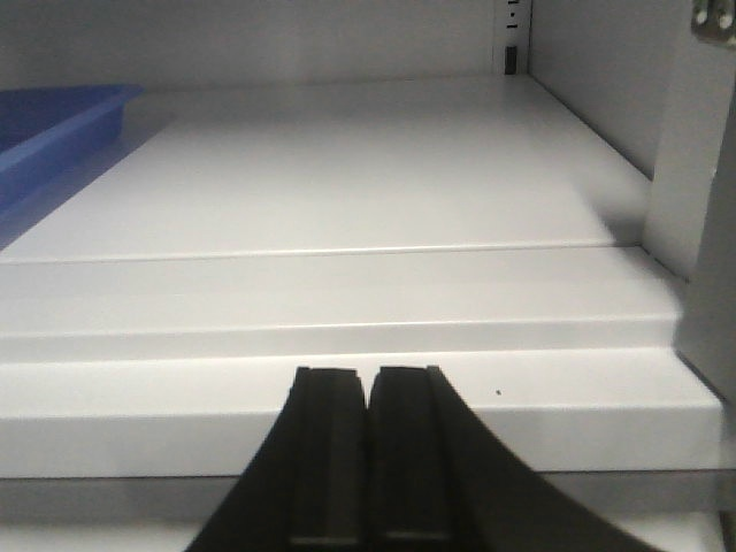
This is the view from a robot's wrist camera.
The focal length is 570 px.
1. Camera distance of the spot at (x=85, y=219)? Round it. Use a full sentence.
The picture puts the spot at (x=85, y=219) at a depth of 28 centimetres.
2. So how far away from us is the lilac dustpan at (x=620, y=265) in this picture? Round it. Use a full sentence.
There isn't a lilac dustpan in this view.
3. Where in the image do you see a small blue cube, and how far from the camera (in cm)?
I don't see a small blue cube.
